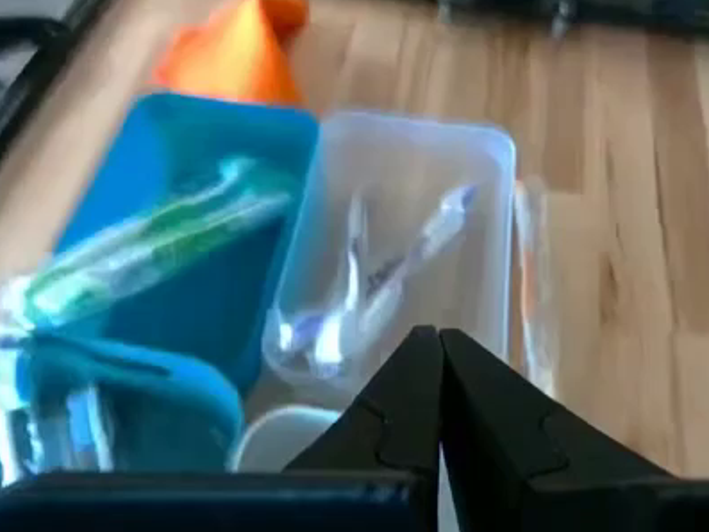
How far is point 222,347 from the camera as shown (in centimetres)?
35.6

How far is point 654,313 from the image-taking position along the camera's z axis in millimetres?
375

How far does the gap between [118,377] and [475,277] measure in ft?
0.743

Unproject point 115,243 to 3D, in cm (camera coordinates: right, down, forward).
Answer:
(-13.0, -1.2, 32.2)

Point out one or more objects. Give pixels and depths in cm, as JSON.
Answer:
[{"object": "orange cloth", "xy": [238, 45], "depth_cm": 42.4}]

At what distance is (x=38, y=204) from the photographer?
430 millimetres

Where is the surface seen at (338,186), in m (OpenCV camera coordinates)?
(-0.011, -0.055, 0.401)

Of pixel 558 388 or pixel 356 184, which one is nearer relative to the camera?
pixel 558 388

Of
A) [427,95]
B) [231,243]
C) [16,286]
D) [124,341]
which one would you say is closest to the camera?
[16,286]

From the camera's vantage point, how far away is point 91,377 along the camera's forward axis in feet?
1.043

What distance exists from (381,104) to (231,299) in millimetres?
211

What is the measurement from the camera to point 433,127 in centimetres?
38.1

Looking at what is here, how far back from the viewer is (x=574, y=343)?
36.6 centimetres

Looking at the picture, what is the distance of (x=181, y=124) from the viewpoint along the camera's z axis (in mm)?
409

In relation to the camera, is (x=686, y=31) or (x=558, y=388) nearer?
(x=558, y=388)

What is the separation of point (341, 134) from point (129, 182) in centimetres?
14.3

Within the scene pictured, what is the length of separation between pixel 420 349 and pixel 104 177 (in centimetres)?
32.3

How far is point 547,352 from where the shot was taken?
363 mm
